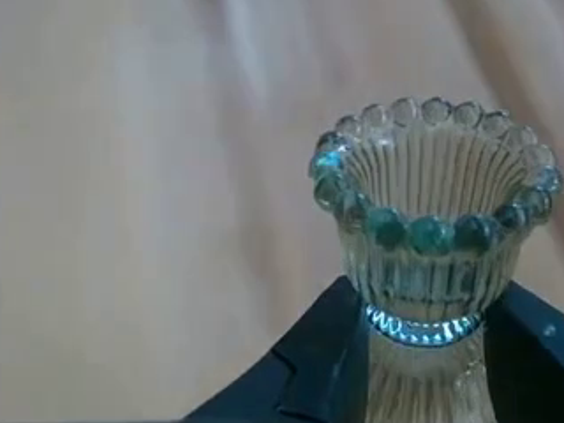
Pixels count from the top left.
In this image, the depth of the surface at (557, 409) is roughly 6.5 centimeters.
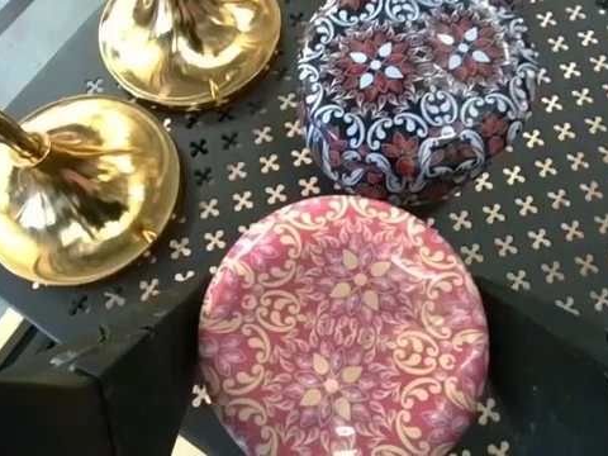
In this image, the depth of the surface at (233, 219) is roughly 12.2 centimeters.
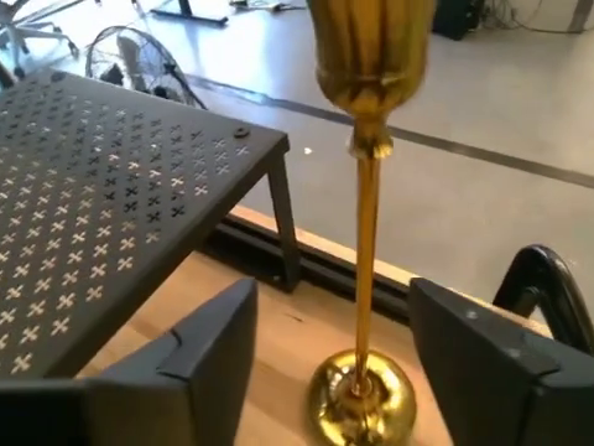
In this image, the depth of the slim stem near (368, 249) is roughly 12.1 centimeters.
